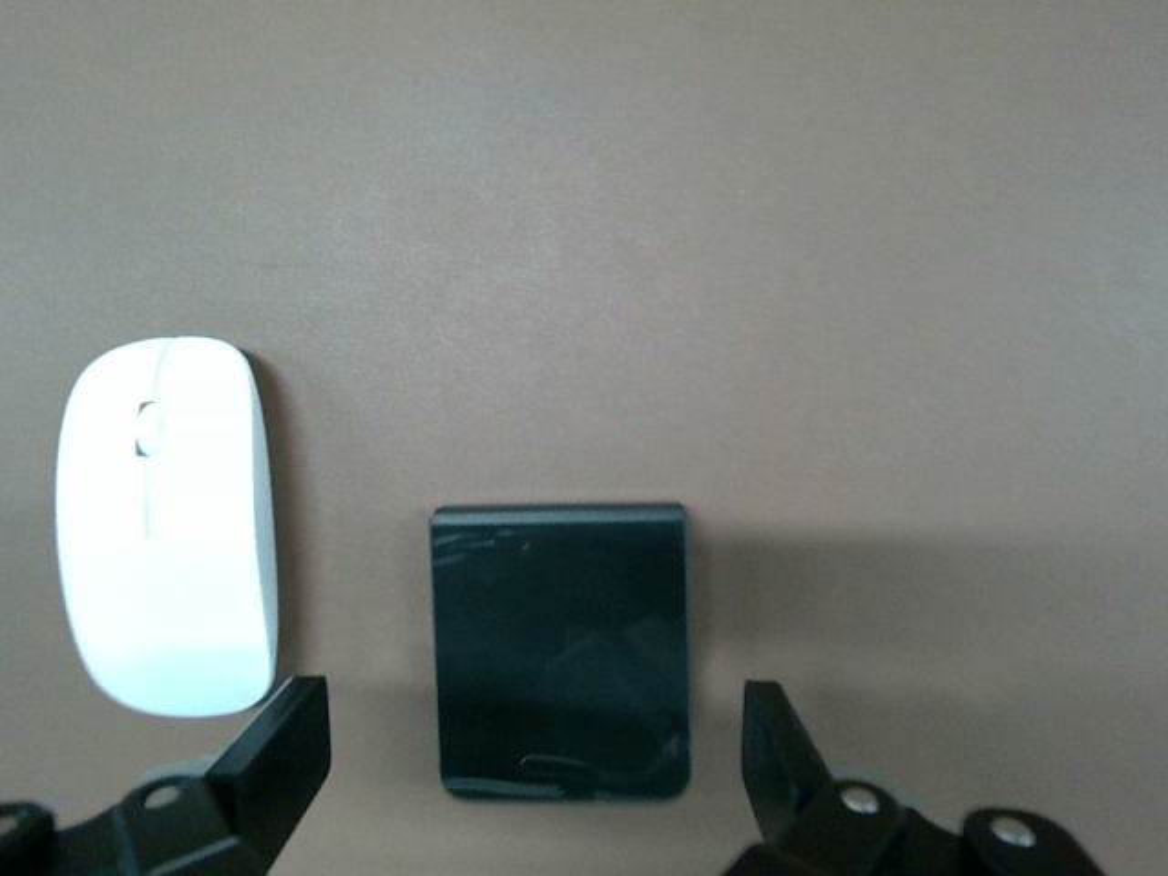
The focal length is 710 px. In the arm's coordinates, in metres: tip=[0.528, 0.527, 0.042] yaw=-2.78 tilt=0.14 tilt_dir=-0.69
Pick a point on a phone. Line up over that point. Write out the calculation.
Phone: at (563, 650)
Where the gripper would land: (556, 656)
Error right in the image ≈ 0.002 m
Error up in the image ≈ 0.002 m
Image right, in the arm's axes = (cos(yaw), sin(yaw)) = (cos(-2.78), sin(-2.78)) = (-0.935, -0.354)
Image up, in the arm's axes = (-sin(yaw), cos(yaw)) = (0.354, -0.935)
Move = error right × image right + error up × image up = 0.002 × (-0.935, -0.354) + 0.002 × (0.354, -0.935) = (-0.001, -0.003) m
Goal = tip + move = (0.528, 0.527) + (-0.001, -0.003) = (0.527, 0.524) m
Length of the move = √((-0.001)² + (-0.003)²) = 0.003 m
Lined up before moving (within 0.02 m)? 0.003 < 0.02, so yes
